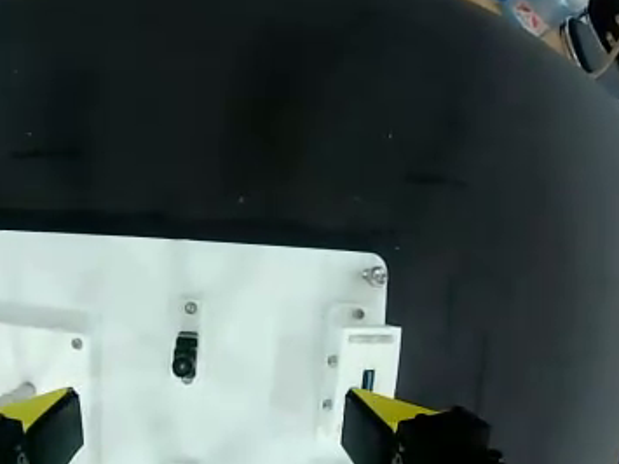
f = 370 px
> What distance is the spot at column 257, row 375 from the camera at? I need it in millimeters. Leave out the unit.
155
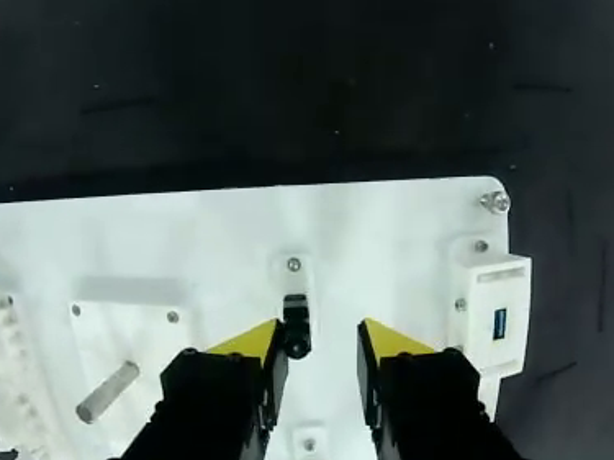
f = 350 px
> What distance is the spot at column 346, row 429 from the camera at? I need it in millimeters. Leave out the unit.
139
